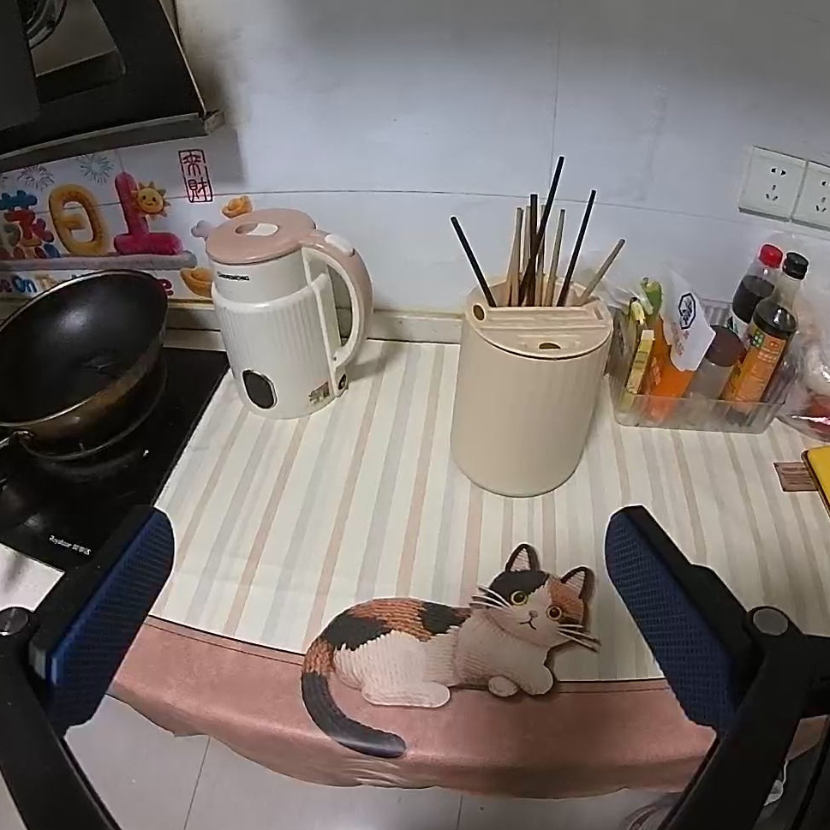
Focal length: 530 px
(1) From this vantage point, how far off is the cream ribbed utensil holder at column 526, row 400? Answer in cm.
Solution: 47.0
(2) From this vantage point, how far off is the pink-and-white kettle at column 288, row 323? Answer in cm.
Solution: 59.3
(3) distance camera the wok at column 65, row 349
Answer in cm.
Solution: 69.0
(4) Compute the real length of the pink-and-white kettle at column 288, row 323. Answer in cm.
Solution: 26.2
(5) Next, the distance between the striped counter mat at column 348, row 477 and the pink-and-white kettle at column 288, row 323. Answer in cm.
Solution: 19.2
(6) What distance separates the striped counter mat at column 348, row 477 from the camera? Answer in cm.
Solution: 60.3
